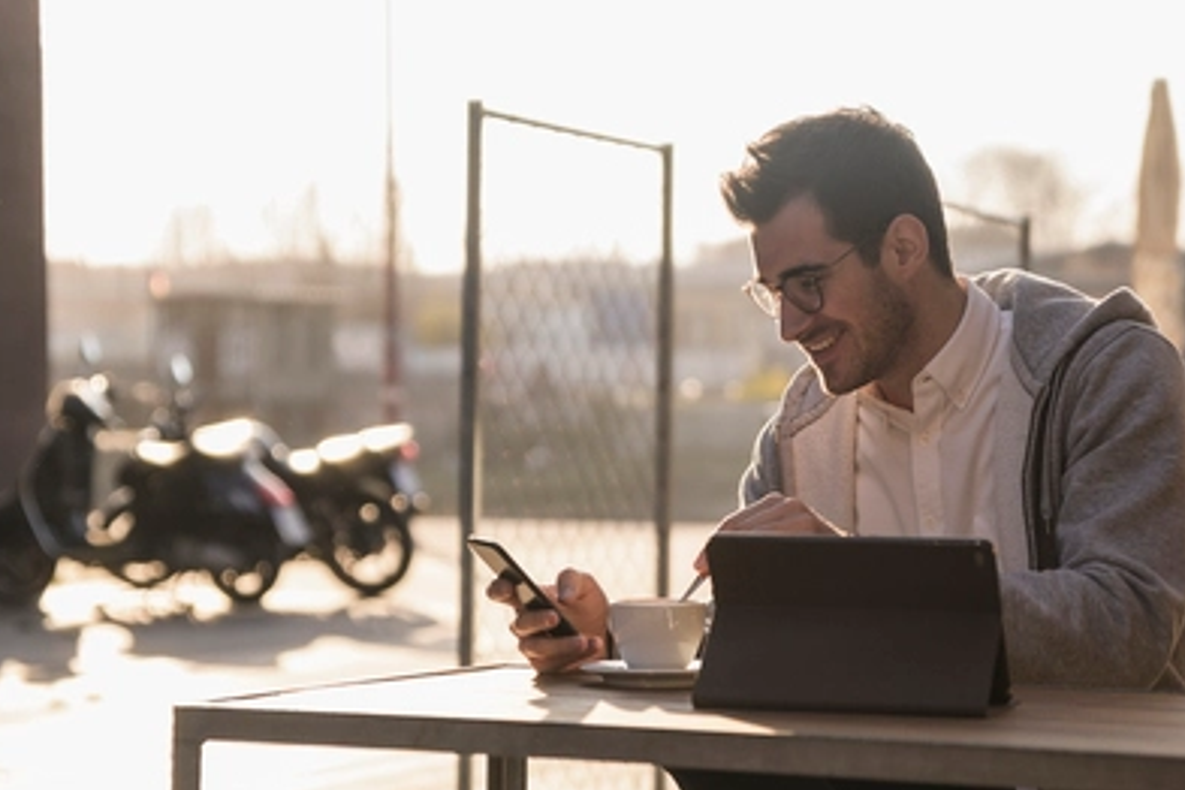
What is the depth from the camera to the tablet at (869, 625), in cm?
279.0
